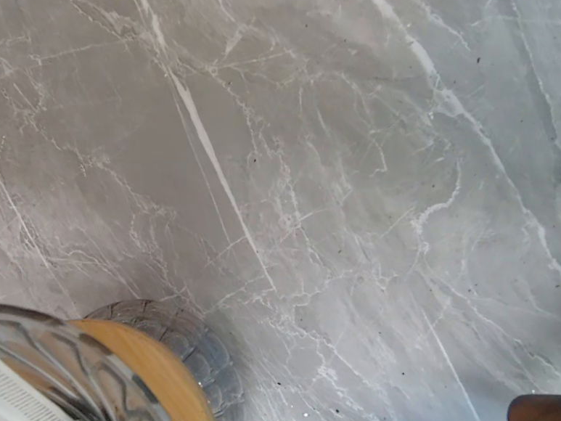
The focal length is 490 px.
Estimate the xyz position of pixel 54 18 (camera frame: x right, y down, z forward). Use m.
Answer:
(-0.142, -0.111, 0.299)

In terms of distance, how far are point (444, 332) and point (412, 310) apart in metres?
0.019

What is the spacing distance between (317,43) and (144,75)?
0.335 feet

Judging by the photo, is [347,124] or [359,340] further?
[347,124]

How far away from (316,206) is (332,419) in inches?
4.24

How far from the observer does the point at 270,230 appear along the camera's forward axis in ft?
0.903

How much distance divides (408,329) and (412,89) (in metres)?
0.124

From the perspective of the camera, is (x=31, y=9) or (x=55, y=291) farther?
(x=31, y=9)

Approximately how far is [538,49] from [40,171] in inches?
11.33

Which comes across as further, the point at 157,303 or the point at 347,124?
the point at 347,124

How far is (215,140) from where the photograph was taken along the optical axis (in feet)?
0.933

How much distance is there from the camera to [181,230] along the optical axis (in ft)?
0.901

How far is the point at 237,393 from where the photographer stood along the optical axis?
257 millimetres

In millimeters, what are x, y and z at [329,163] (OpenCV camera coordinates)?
(25, -23, 282)

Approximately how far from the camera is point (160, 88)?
290mm

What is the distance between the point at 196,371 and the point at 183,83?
0.156 metres

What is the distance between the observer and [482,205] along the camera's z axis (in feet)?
0.914

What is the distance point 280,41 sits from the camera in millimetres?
296

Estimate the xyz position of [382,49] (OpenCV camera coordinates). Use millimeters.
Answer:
(55, -83, 295)

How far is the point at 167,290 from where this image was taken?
26.8cm

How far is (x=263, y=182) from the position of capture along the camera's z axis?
0.280 meters
